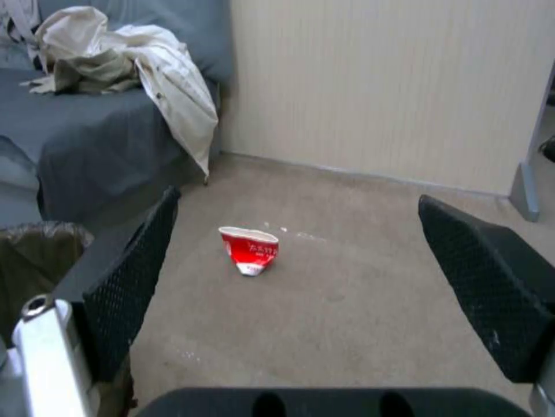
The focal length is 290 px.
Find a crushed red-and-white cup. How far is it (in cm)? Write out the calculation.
Position in the image: (251, 248)
Opposite edges: (226, 249), (275, 256)
Span in the image = √((275 - 226)² + (256 - 249)²) = 49 px
Actual span ≈ 12.9 cm
Distance from the camera = focal length · actual span / span in the image = 290 · 12.9 / 49 = 76.3 cm
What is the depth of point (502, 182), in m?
0.992
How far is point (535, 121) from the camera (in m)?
0.923
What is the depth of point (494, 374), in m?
0.499
